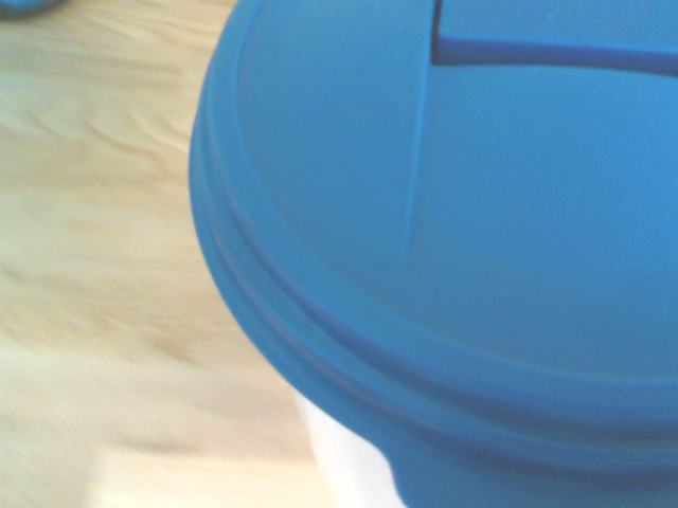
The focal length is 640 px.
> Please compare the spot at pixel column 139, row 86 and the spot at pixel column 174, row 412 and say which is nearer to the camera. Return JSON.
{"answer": "spot at pixel column 174, row 412"}
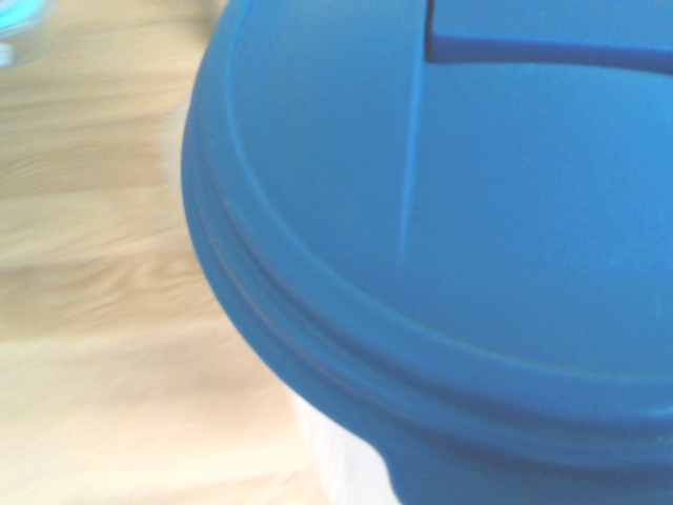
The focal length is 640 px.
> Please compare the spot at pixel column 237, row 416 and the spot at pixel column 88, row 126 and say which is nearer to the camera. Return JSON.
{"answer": "spot at pixel column 237, row 416"}
